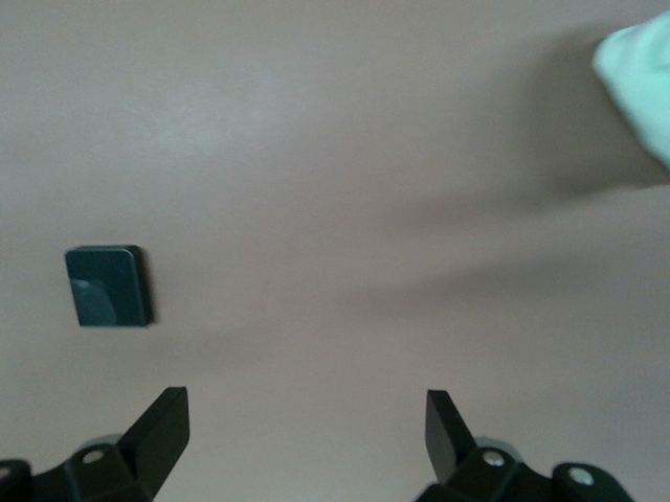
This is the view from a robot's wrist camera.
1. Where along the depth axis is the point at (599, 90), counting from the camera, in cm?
33.0
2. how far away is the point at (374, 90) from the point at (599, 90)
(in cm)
18.5
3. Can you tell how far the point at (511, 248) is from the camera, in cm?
36.7
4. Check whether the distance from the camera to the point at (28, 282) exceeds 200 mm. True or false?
true
